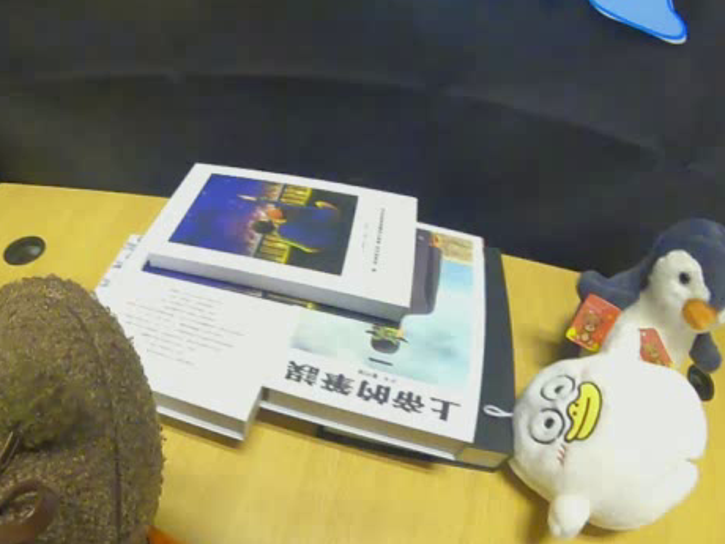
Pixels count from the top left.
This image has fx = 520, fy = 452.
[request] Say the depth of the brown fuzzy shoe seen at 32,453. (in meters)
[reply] 0.093
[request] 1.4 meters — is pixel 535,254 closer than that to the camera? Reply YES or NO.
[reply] YES.
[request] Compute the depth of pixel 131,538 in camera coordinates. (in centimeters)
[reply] 9.5
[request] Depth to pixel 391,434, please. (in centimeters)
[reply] 37.3
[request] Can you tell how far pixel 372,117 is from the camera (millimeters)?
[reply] 620
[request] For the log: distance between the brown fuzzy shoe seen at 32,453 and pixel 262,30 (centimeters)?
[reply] 59.0
